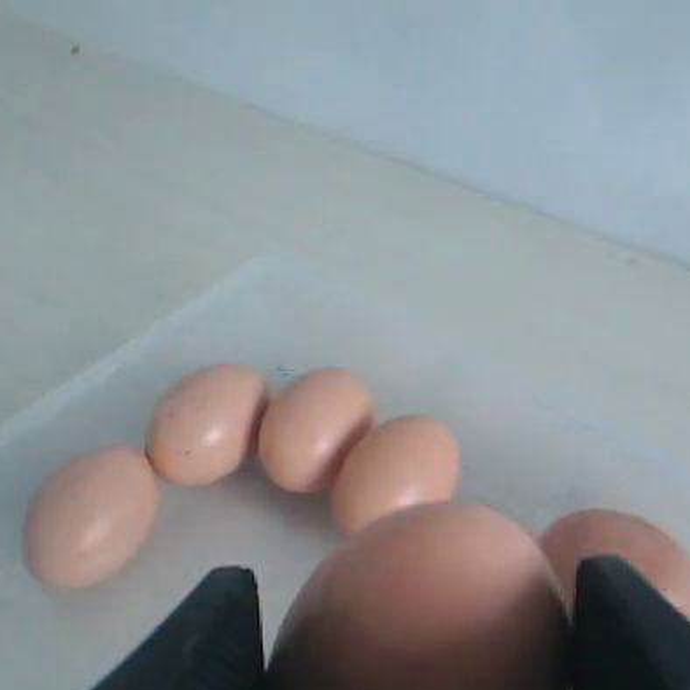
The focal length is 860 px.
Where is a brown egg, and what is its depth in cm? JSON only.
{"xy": [415, 675], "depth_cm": 10.1}
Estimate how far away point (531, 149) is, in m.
0.477
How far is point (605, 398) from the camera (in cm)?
40.7
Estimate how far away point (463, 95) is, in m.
0.482
